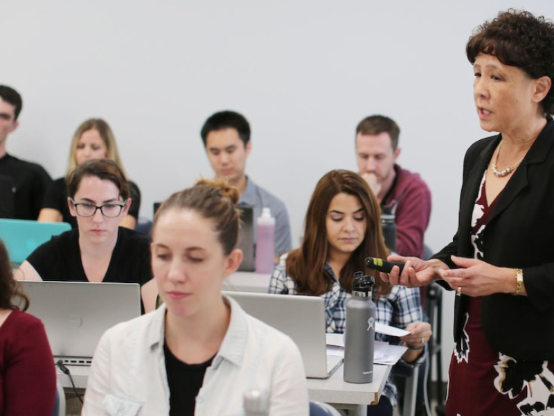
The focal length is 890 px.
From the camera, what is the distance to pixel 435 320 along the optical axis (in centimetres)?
465

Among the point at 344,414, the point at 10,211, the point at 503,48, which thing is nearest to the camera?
the point at 503,48

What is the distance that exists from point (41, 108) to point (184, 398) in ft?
12.4

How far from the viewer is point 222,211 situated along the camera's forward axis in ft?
5.99

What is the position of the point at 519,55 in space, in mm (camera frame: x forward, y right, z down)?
(1944, 534, -336)

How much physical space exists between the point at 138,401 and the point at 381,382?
0.90 meters

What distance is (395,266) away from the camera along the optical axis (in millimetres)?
2211

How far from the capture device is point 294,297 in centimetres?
240

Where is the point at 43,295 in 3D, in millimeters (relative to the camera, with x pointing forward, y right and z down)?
(2568, -661, 246)

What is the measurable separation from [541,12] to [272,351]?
3385mm

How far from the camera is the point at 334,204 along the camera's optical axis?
3.15 meters

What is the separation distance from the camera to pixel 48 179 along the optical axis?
5087 millimetres

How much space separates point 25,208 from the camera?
5.05 metres

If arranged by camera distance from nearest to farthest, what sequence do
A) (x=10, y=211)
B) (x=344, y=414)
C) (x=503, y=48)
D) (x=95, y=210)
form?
(x=503, y=48)
(x=344, y=414)
(x=95, y=210)
(x=10, y=211)

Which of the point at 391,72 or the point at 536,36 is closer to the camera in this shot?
the point at 536,36

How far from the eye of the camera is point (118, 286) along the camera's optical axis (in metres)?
2.51

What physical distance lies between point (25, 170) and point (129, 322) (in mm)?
3408

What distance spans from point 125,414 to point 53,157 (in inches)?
147

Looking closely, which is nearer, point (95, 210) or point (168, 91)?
point (95, 210)

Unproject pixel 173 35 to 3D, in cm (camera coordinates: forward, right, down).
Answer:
(507, -58, -97)

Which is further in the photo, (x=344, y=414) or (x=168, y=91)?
(x=168, y=91)

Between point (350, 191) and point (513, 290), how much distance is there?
130 cm

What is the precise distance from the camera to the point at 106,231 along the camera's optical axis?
2.96 metres
